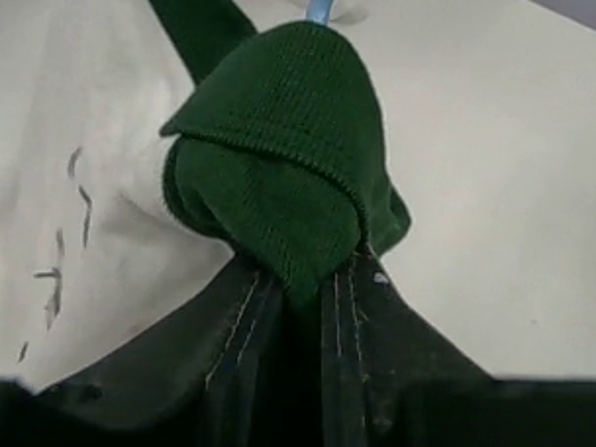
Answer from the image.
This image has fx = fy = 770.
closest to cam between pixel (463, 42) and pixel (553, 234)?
Pixel (553, 234).
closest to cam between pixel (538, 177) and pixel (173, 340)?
Pixel (173, 340).
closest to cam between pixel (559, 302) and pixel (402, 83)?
Pixel (559, 302).
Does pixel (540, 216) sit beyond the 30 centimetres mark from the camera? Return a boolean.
True
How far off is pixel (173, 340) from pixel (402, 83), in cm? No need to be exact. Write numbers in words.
Fifty-nine centimetres.
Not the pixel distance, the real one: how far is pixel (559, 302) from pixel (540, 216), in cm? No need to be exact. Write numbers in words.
Eight centimetres.
